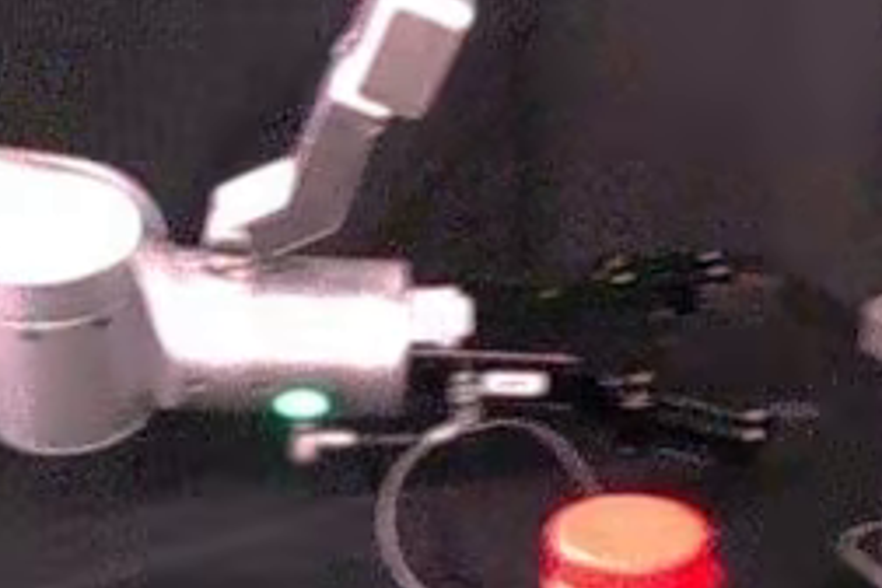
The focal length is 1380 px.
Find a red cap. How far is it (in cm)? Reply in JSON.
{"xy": [631, 572], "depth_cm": 23.7}
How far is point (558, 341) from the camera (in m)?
0.51
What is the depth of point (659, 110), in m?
0.94
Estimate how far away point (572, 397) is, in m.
0.49
